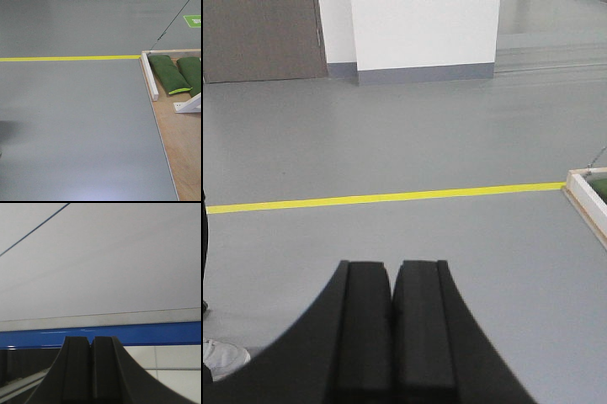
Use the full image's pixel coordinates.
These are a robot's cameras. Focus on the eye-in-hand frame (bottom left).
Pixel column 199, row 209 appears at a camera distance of thirty-four centimetres.
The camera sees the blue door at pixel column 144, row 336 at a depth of thirty-six centimetres.
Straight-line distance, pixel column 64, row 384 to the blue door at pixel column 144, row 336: thirty centimetres.
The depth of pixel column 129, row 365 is nine centimetres.
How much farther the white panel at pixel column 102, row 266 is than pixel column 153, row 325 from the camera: seven centimetres.
